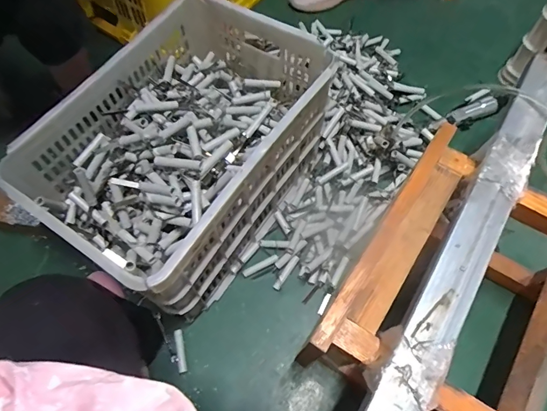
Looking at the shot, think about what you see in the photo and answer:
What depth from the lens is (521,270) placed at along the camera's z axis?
77.3cm

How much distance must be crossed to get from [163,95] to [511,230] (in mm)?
763

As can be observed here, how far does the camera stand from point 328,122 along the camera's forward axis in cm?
90.8

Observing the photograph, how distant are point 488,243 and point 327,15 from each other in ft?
3.25

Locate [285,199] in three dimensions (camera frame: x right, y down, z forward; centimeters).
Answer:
(2.7, -1.3, 87.5)

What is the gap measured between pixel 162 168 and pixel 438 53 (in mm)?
918

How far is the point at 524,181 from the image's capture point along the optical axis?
553 mm

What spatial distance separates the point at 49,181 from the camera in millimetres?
729

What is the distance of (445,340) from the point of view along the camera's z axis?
45.7 centimetres

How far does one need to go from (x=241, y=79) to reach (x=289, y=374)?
1.940 feet

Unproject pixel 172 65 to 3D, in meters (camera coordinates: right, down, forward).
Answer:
(-0.213, -0.293, 0.827)

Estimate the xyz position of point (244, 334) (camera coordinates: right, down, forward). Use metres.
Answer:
(-0.056, 0.253, 0.769)

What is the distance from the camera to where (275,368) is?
0.73 meters

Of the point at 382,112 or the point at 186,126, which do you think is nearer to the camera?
the point at 186,126

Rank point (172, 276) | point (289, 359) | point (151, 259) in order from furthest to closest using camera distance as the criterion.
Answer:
1. point (289, 359)
2. point (151, 259)
3. point (172, 276)

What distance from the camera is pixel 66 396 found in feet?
0.93

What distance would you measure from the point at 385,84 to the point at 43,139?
2.590 feet

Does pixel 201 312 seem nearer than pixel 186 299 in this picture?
No

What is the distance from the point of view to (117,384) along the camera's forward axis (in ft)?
0.99

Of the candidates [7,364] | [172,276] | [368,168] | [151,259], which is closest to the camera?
[7,364]

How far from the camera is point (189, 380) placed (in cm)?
71.7

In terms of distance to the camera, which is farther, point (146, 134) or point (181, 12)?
point (181, 12)

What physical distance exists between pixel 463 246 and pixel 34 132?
685 mm
